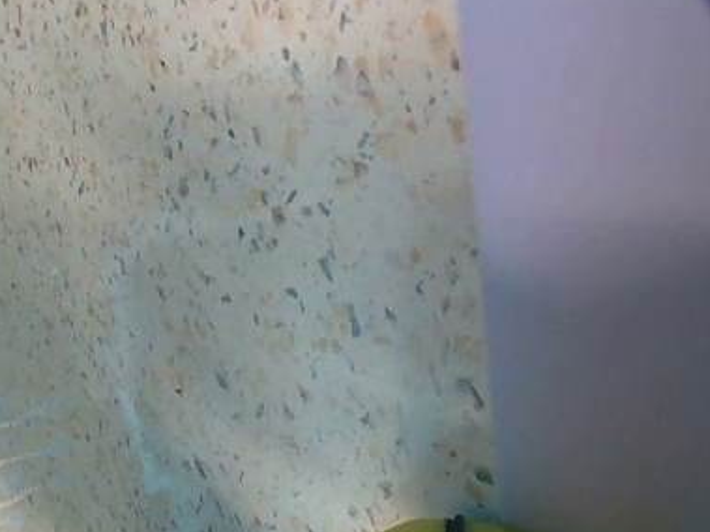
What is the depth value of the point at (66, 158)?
6.9 inches

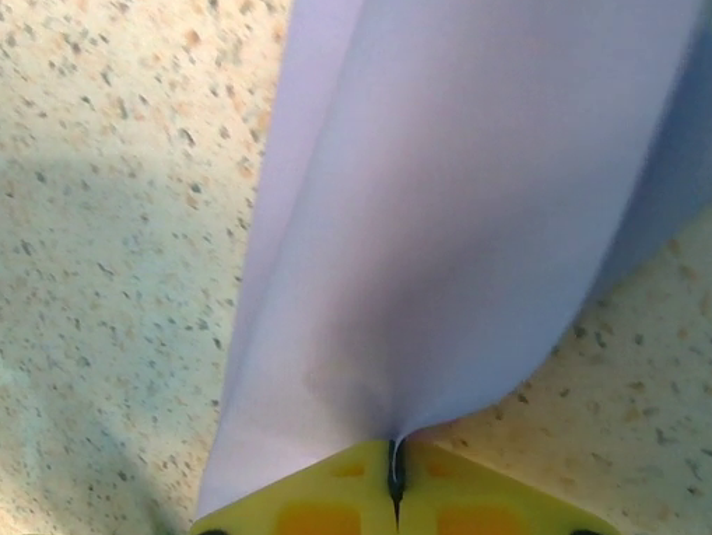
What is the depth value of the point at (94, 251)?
5.9 inches

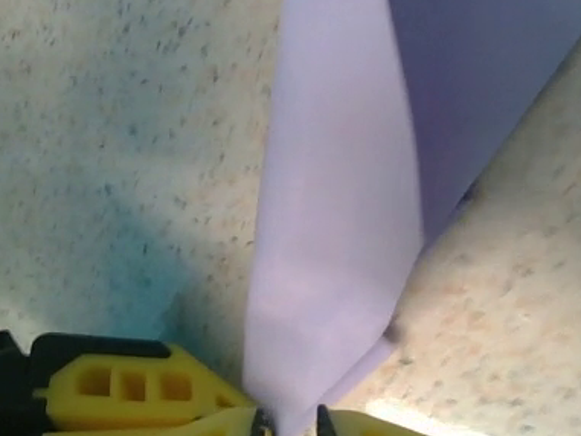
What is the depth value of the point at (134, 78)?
8.1 inches

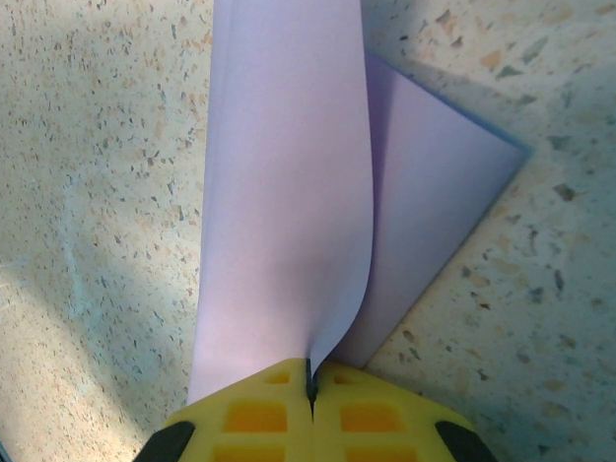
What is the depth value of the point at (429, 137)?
2.6 inches

